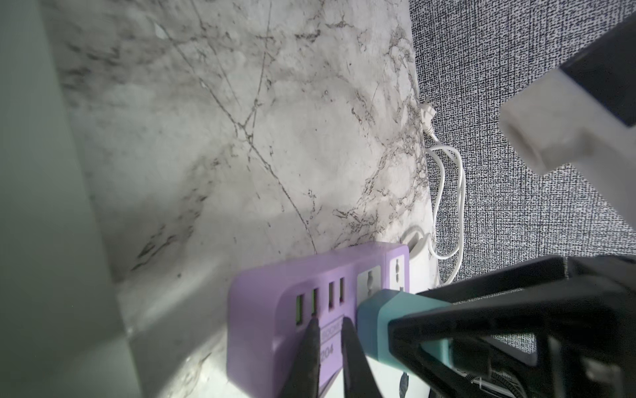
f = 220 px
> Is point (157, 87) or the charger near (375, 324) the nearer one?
I'd say point (157, 87).
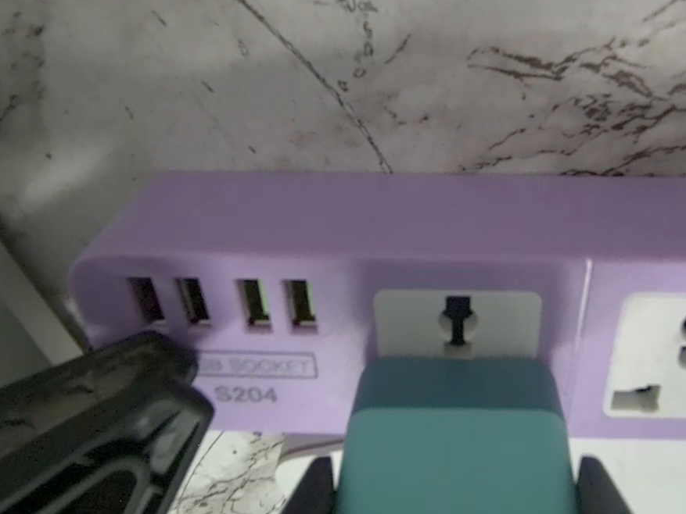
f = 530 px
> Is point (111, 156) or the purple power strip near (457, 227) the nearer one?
I'd say the purple power strip near (457, 227).
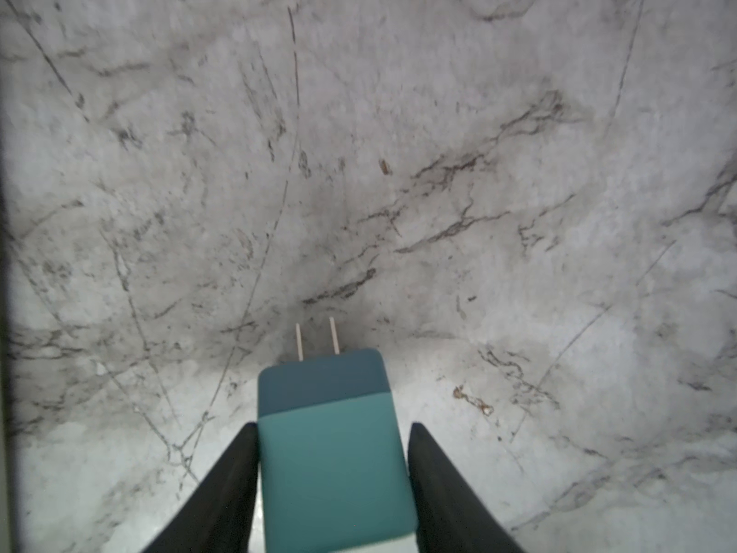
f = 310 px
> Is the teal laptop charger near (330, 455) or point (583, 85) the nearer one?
I'd say the teal laptop charger near (330, 455).
